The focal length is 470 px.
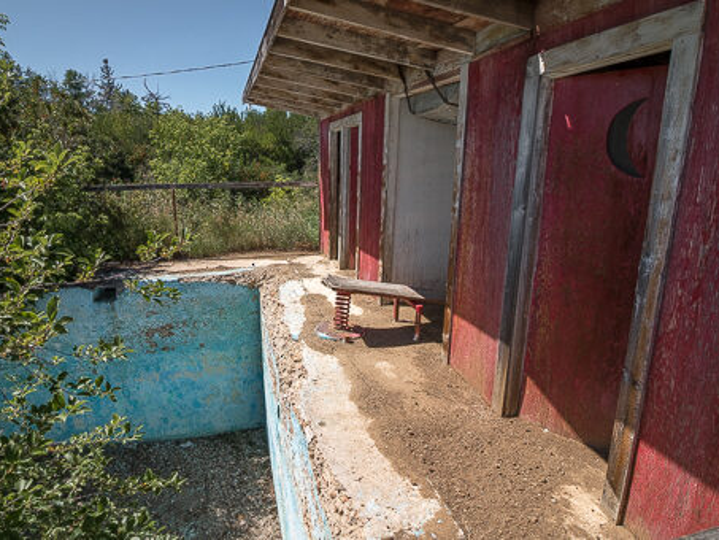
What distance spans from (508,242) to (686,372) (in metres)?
1.42

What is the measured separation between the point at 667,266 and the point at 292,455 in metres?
2.94

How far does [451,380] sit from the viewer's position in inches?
159

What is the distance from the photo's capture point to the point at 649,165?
9.28 ft

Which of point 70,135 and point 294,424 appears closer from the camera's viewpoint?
point 294,424

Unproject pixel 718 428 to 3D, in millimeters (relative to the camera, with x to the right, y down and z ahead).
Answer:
(1404, 623, 1960)

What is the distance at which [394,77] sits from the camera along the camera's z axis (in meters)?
4.91

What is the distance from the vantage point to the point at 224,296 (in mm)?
7055

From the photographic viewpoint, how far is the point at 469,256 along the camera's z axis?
3943 millimetres

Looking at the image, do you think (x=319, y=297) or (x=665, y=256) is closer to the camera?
(x=665, y=256)

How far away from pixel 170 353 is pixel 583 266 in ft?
19.8

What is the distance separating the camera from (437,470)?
279 centimetres

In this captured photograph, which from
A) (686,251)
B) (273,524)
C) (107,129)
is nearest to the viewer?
(686,251)

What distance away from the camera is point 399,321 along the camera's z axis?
5.53 metres

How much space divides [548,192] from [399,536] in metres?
2.17

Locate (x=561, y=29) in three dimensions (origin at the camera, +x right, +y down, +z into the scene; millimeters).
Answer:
(1152, -1389, 2798)

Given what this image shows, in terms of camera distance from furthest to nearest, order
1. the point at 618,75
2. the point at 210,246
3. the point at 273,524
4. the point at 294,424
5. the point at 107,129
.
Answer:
the point at 107,129
the point at 210,246
the point at 273,524
the point at 294,424
the point at 618,75

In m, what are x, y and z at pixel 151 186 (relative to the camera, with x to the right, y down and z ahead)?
(-4.06, -1.62, 8.79)

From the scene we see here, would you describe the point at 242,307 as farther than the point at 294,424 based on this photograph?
Yes

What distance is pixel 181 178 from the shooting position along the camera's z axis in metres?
16.2

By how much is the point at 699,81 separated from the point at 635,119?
0.94 metres

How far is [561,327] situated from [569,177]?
97cm

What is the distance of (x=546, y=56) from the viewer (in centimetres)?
287
